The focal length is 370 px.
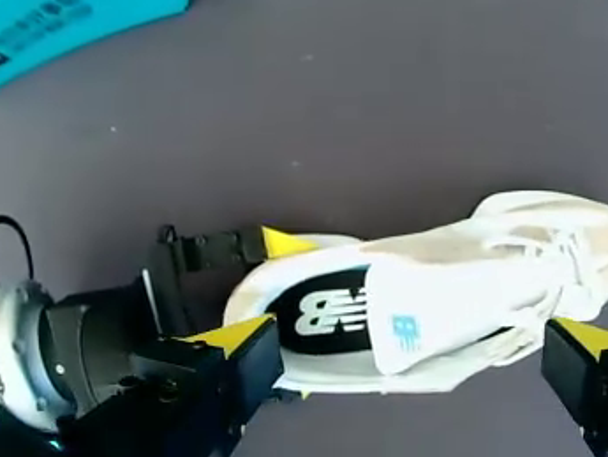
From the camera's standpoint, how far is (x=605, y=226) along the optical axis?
0.18 meters

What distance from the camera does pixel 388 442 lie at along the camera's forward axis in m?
0.29

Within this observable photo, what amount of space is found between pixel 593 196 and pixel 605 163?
3.3cm

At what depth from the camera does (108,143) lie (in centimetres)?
31.1

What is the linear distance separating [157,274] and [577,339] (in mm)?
204

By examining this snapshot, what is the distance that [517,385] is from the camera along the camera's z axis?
26.1cm

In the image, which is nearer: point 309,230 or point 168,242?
point 168,242

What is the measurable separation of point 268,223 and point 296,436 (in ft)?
0.62

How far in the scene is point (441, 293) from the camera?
6.96 inches

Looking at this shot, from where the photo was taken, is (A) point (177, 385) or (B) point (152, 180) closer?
(A) point (177, 385)

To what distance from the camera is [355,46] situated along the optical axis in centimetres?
26.5

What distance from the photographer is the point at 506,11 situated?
0.782 ft

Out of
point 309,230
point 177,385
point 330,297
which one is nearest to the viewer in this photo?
point 177,385

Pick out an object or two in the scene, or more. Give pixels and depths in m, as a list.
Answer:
- sneaker (443, 292): 0.177 m

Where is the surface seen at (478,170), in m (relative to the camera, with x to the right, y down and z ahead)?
(0.130, -0.043, 0.255)

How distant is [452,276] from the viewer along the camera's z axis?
0.572 ft

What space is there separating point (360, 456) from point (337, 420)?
45mm

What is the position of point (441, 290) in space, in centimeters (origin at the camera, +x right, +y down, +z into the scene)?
(6.8, 3.2, 17.6)
